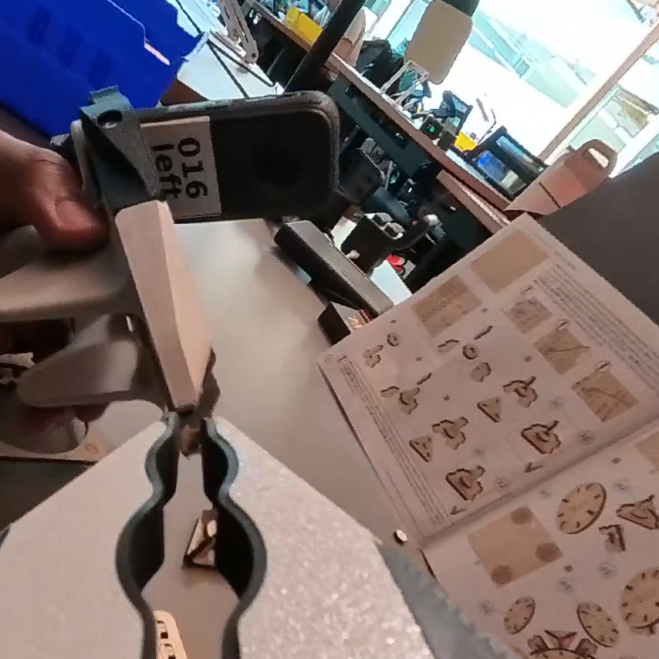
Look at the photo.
- Distance, pixel (498, 406) to pixel (135, 457)? (Unit: inches) A rough figure will do. Just the number.
= 13
- Please compare pixel (293, 439) and pixel (186, 602) and say which is nearer to the camera.
= pixel (186, 602)
- Tell me the distance between the camera and pixel (651, 481). (Unit: inches) A rough figure will do. Just the number.
= 14
- Please give distance of pixel (151, 508) from pixel (186, 602). (Unit: inches) A rough figure will do. Just the number.
= 6
- For pixel (326, 306) and pixel (498, 406), whose distance to the camera is larger?
= pixel (326, 306)
- Guess how far pixel (135, 457) is from the lens. (Unit: inches) A rough figure will do. Just the number.
= 4
